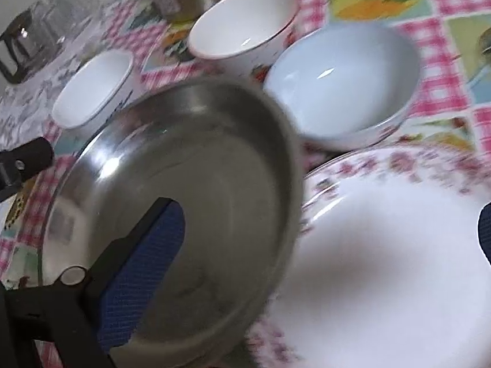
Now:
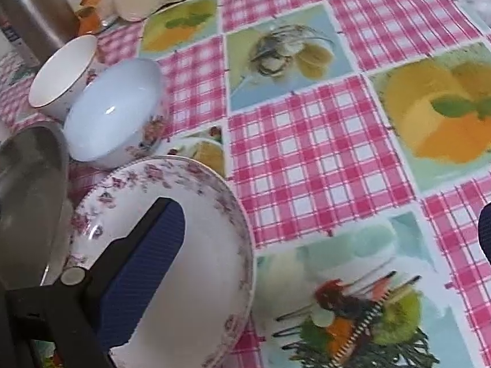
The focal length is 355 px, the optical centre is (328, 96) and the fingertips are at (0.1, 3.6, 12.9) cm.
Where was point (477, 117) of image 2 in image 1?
out of view
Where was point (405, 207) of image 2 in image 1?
out of view
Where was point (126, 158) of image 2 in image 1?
[371, 140]
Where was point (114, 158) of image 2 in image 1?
[356, 138]
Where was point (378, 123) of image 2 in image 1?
out of view
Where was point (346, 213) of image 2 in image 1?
out of view
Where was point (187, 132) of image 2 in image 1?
[422, 119]
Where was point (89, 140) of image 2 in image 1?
[296, 110]
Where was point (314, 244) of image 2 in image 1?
out of view
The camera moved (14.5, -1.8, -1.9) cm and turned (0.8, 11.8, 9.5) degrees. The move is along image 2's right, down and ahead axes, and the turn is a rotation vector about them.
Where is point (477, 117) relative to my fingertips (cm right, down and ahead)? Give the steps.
In image 1: out of view, so can't triangulate
Depth ~ 25.2 cm
Right of the camera ~ 11.3 cm
Down from the camera ~ 1.6 cm
Offset = (right, down, depth) - fingertips = (11.3, 1.6, 25.2) - (0.1, 3.6, 12.9) = (11.2, -2.0, 12.3) cm
Between the fingers? no
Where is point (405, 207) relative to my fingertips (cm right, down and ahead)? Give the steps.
In image 1: out of view, so can't triangulate
Depth ~ 21.9 cm
Right of the camera ~ 5.0 cm
Down from the camera ~ 7.2 cm
Offset = (right, down, depth) - fingertips = (5.0, 7.2, 21.9) - (0.1, 3.6, 12.9) = (4.9, 3.6, 9.0) cm
Between the fingers? no
